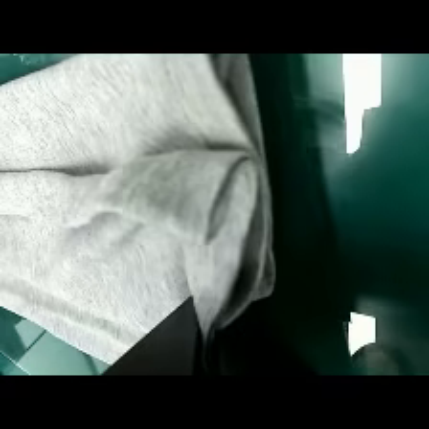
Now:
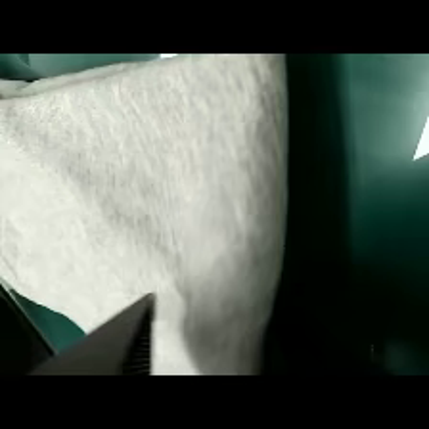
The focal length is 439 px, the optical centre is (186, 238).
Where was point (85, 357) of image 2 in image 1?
on the gripper
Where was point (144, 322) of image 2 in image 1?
on the gripper
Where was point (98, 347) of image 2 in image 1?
on the gripper
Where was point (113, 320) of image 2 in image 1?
on the gripper
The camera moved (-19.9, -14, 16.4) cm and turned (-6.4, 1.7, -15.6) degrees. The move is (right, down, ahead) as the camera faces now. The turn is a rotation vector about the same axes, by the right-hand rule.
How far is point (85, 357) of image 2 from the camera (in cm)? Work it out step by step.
In image 1: it moves with the camera, so can't triangulate
Depth by eye ≈ 11.1 cm
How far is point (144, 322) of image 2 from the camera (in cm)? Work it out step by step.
In image 1: it moves with the camera, so can't triangulate
Depth by eye ≈ 14.3 cm
